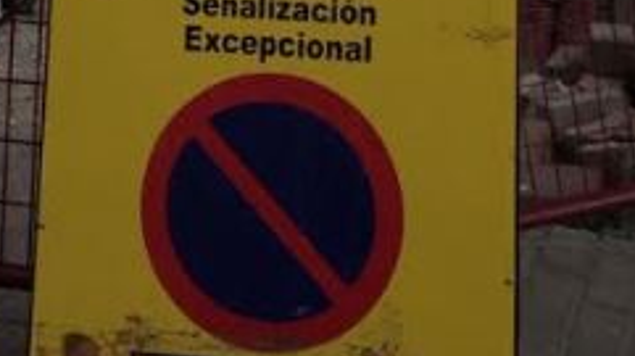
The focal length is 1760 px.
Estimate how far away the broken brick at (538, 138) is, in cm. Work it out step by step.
Edge pixels: (535, 118), (535, 164)
True size ≈ 13.0 cm
Size in the image = 164 - 118 = 46 px
Distance = focal length × true size / size in the image = 1760 × 13.0 / 46 = 497.4 cm
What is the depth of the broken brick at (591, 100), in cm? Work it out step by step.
Edge pixels: (546, 115), (624, 92)
True size ≈ 23.5 cm
Size in the image = √((624 - 546)² + (115 - 92)²) = 81 px
Distance = focal length × true size / size in the image = 1760 × 23.5 / 81 = 510.6 cm
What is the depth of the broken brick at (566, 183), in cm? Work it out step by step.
Edge pixels: (521, 181), (602, 181)
True size ≈ 22.3 cm
Size in the image = 602 - 521 = 81 px
Distance = focal length × true size / size in the image = 1760 × 22.3 / 81 = 484.5 cm
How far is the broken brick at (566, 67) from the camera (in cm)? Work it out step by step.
Edge pixels: (544, 65), (587, 65)
True size ≈ 12.8 cm
Size in the image = 587 - 544 = 43 px
Distance = focal length × true size / size in the image = 1760 × 12.8 / 43 = 523.9 cm
